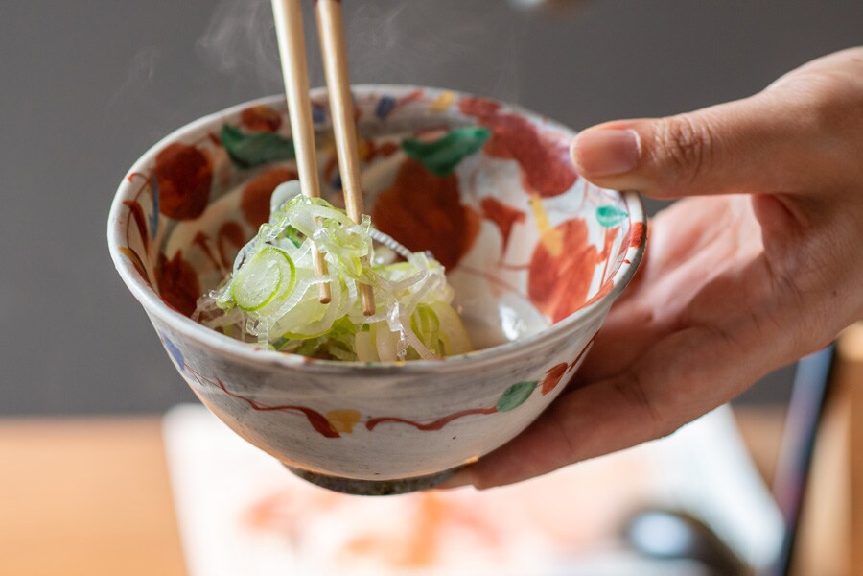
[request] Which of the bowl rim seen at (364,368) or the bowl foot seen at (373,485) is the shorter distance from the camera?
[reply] The bowl rim is closest.
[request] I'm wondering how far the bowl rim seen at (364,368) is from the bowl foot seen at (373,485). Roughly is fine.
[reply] Around 0.07 m, point to point.
